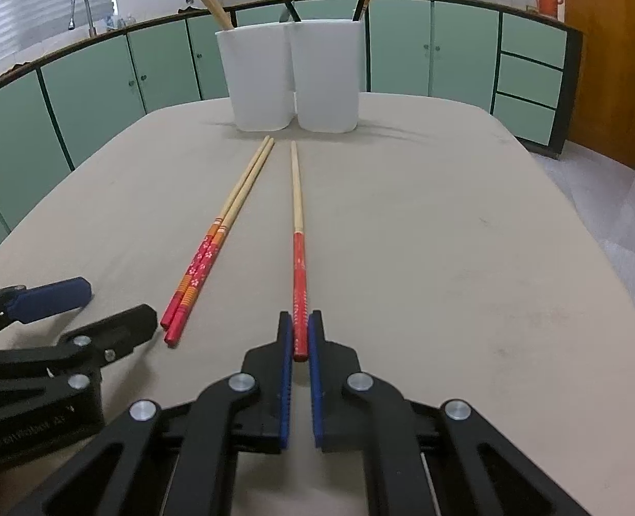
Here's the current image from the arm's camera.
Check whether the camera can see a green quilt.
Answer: no
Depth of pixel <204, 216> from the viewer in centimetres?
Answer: 21.9
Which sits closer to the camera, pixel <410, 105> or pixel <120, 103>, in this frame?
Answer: pixel <410, 105>
